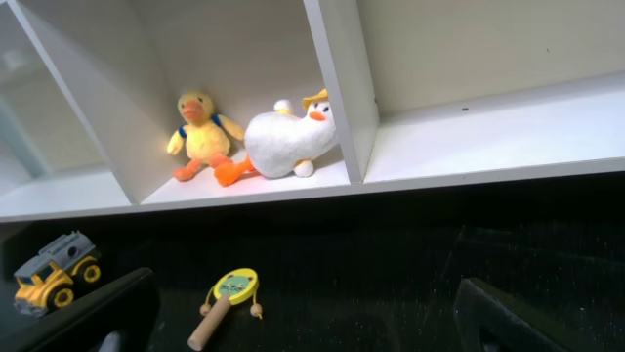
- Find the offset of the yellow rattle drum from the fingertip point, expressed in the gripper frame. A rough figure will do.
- 4 inches to the left; 8 inches down; 6 inches forward
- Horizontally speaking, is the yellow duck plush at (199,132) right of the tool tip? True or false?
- false
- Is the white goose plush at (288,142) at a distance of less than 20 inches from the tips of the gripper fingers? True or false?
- true
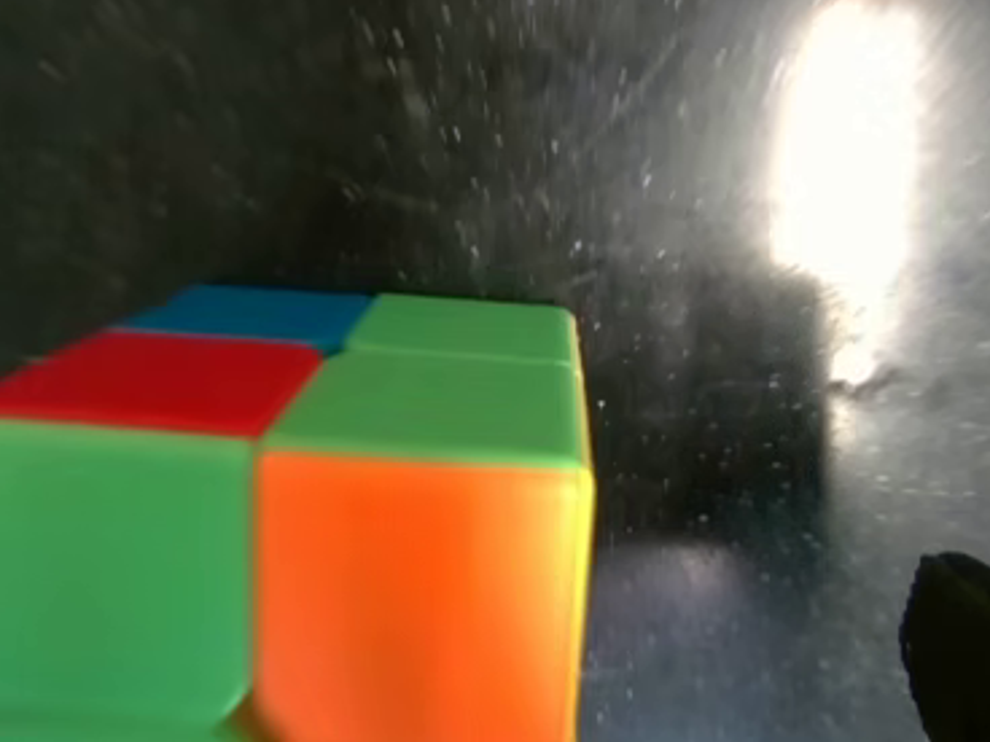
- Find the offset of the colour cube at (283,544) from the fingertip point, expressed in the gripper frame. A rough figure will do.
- 1 inch to the left; 1 inch up; 1 inch back
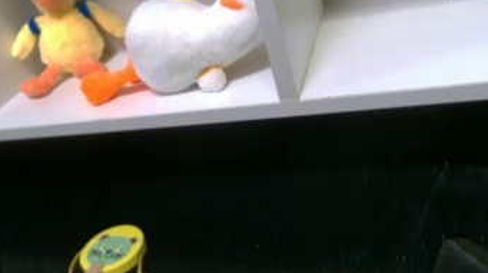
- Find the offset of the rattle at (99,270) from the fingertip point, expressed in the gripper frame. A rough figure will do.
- 4 inches to the left; 8 inches down; 6 inches forward
